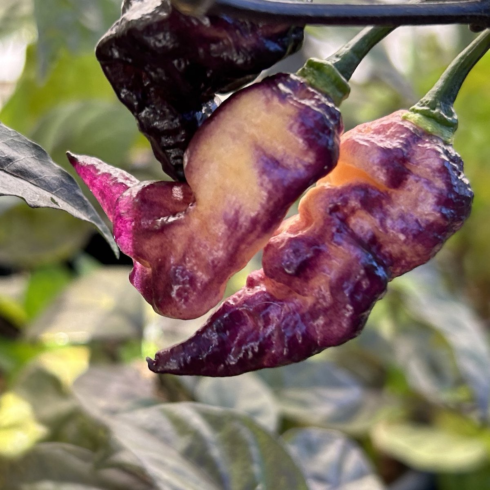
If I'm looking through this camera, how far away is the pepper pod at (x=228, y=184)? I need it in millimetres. The distance between the lens and the pepper pod at (x=228, y=184) is 141 millimetres.
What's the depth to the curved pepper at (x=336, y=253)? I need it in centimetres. The curved pepper at (x=336, y=253) lies at roughly 14.8 centimetres from the camera.
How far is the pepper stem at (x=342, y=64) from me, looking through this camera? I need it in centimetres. The depth of the pepper stem at (x=342, y=64) is 14.6 centimetres.
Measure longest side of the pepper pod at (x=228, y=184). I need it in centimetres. The overall length of the pepper pod at (x=228, y=184) works out to 5.7 centimetres.
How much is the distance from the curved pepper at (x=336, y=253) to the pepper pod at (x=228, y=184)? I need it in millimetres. As the crow flies, the curved pepper at (x=336, y=253) to the pepper pod at (x=228, y=184) is 22 millimetres.
